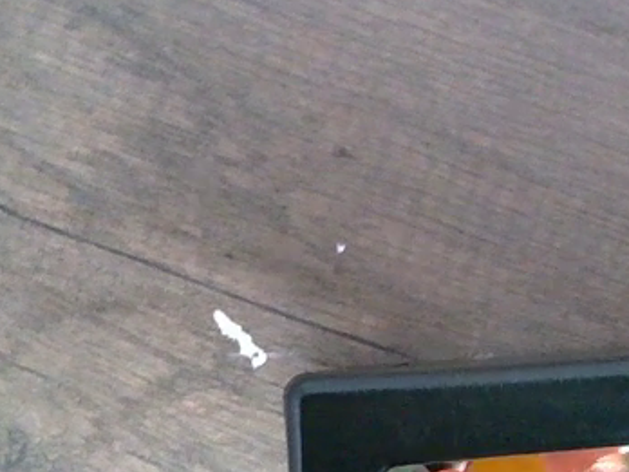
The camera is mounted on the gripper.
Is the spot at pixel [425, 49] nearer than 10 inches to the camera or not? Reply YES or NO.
YES

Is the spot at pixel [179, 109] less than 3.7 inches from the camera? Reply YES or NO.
NO

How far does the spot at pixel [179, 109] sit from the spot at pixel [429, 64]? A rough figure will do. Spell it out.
Two inches

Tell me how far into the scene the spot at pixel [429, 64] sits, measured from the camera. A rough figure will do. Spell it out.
Six inches

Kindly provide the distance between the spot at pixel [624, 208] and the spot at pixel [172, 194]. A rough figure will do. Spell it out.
Four inches

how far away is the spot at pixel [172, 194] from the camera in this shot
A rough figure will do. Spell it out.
Six inches

